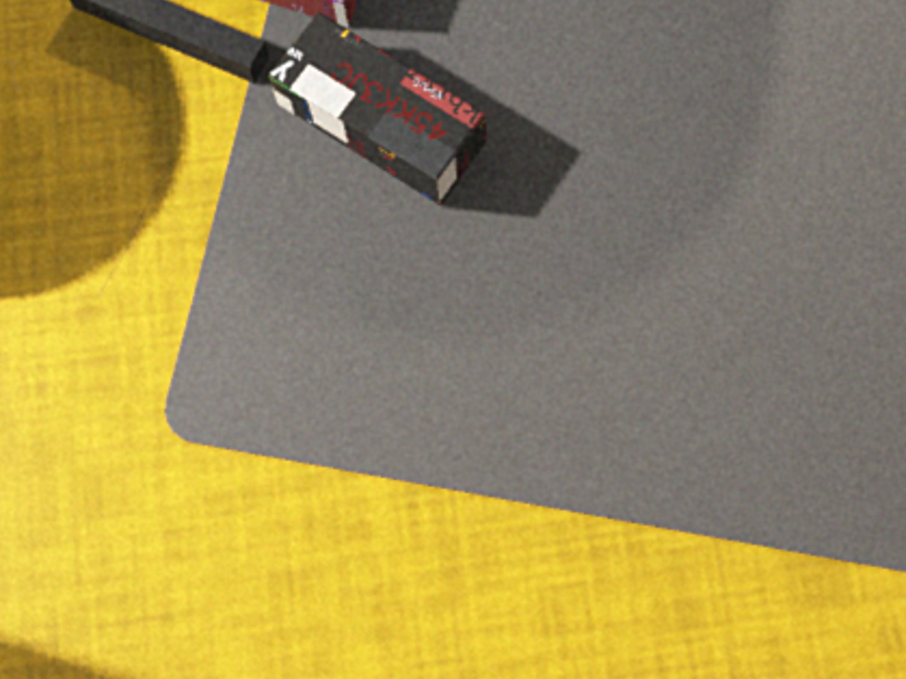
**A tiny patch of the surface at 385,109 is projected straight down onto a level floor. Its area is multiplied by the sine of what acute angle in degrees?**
90

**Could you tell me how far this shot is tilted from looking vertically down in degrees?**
16

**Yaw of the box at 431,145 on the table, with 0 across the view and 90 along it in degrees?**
34

